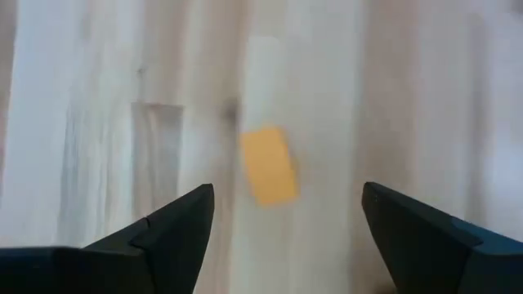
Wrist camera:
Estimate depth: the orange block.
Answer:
199 mm
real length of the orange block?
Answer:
57 mm
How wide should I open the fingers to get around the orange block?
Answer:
33 mm
